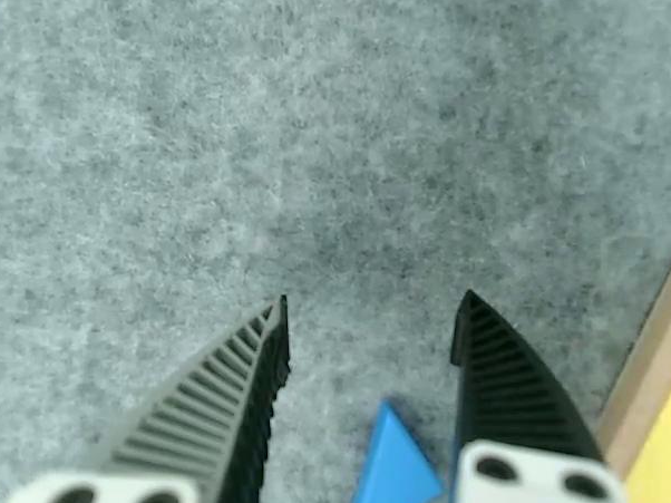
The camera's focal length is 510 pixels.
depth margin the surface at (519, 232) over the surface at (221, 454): 2.5 inches
